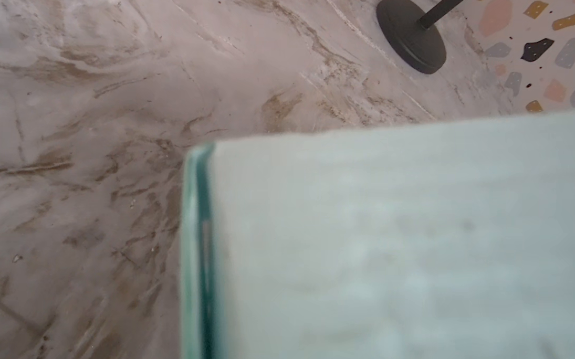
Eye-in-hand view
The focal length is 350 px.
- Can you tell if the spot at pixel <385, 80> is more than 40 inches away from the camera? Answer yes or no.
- No
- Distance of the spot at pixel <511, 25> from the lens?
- 28.4 inches
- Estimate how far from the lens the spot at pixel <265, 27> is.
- 13.3 inches
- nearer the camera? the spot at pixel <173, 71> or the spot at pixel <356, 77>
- The spot at pixel <173, 71>
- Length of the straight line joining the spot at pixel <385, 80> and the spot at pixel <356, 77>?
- 2.0 inches
